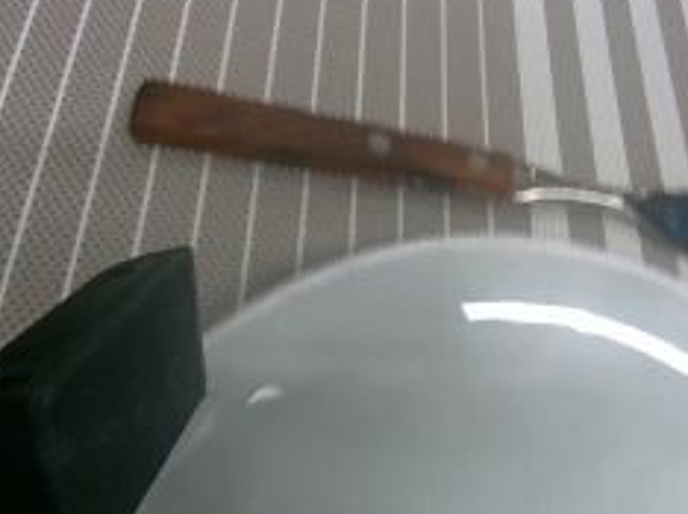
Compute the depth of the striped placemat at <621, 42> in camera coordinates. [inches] 8.6 in.
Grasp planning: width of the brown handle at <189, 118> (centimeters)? 1.4 cm.
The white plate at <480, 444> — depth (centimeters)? 14.8 cm.
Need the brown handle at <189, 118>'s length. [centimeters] 10.1 cm.
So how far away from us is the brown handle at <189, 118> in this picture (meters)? 0.164 m.
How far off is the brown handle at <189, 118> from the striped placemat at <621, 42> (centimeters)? 14.5 cm.
